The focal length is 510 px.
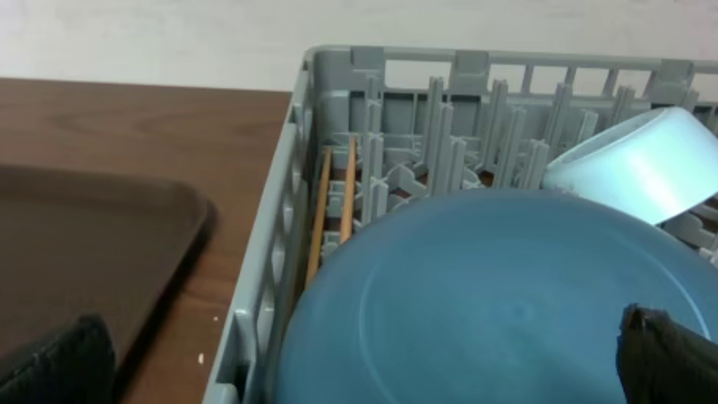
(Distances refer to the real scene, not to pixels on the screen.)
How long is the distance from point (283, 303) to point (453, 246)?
0.090 metres

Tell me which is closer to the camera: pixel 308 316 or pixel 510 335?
pixel 510 335

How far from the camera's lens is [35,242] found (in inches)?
14.51

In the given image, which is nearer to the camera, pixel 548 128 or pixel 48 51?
pixel 548 128

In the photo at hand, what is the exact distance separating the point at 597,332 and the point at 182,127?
462 mm

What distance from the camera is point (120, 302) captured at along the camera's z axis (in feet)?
1.069

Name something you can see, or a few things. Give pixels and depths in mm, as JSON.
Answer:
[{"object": "dark-blue bowl", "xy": [516, 313], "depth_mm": 174}]

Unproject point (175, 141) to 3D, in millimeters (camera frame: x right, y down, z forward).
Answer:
(-181, -61, 503)

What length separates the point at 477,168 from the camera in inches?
18.02

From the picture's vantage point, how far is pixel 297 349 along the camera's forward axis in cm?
19.7

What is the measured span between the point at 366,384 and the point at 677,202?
21.7 centimetres

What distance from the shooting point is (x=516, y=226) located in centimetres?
21.1

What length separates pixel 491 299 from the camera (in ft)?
0.589

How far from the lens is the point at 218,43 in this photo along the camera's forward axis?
58.0 centimetres

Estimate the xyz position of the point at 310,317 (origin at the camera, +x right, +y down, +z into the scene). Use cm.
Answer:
(-1.9, 4.5, 20.4)

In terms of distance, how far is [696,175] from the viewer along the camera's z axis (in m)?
0.287

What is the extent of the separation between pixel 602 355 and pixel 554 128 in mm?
309

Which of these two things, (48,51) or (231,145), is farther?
(48,51)
